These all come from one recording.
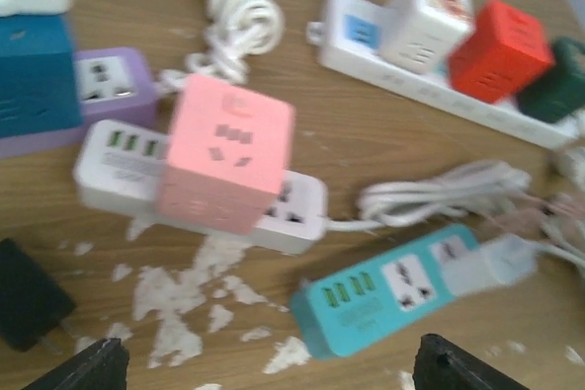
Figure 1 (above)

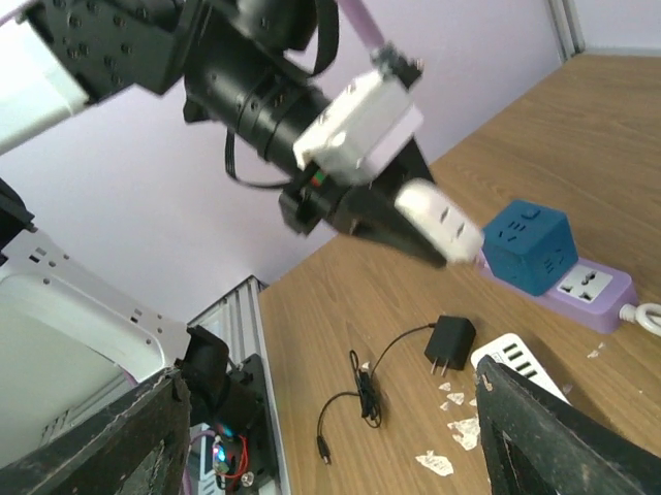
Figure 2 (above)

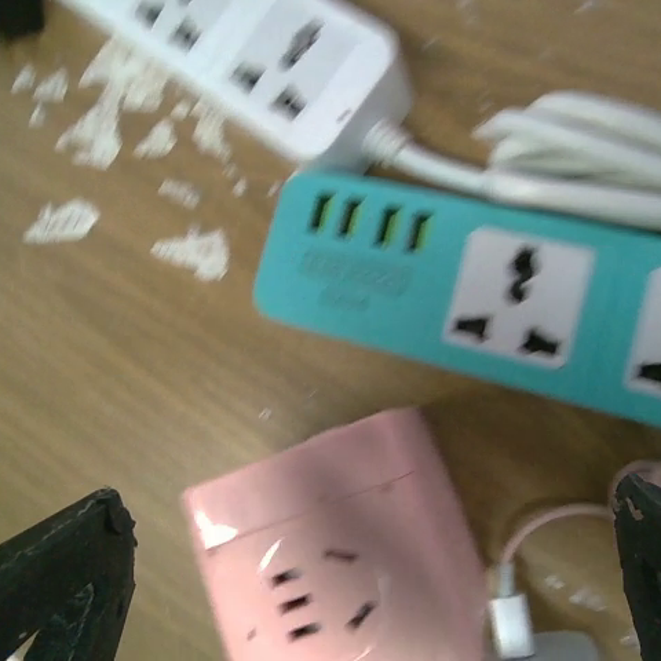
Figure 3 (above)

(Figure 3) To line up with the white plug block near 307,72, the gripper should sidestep left.
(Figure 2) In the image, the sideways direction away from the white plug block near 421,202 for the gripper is left.
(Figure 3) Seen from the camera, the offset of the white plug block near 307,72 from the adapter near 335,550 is 12 millimetres left, 134 millimetres up and 48 millimetres forward.
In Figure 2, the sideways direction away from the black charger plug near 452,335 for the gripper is left.
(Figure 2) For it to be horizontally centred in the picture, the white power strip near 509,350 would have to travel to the left.
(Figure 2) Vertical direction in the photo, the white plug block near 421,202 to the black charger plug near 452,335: down.
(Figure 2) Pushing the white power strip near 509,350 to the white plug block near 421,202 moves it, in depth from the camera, closer
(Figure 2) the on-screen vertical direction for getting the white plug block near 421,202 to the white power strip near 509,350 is down
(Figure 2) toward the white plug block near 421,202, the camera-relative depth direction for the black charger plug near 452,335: closer
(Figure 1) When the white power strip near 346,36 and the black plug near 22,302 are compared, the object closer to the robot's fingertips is the black plug.
